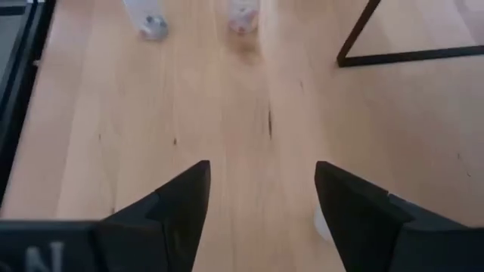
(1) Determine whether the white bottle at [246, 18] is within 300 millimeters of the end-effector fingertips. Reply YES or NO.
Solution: YES
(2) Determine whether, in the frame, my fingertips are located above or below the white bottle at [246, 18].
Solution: below
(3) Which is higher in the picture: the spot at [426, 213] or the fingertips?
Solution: the fingertips
